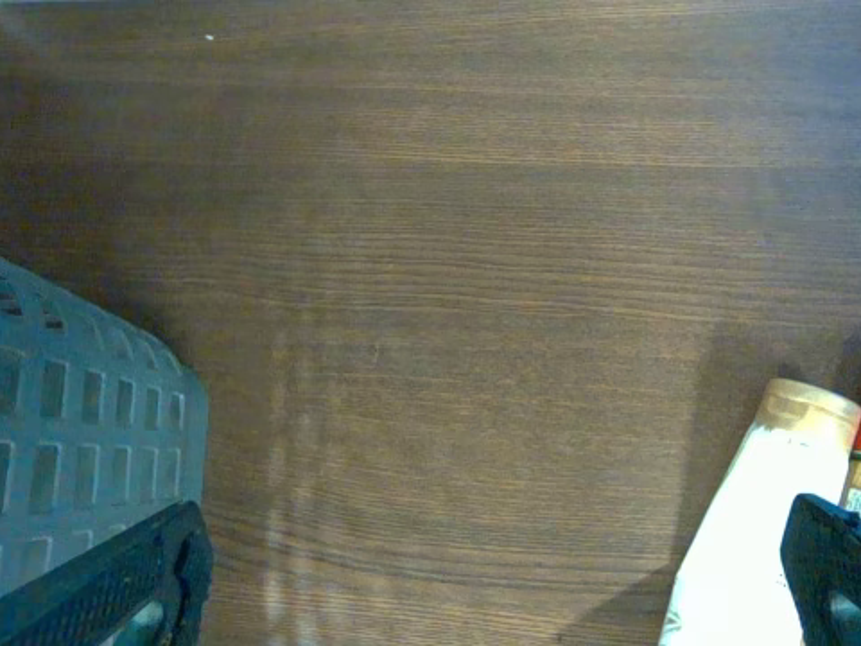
fingertip distance (the grey basket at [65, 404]):
0.236 m
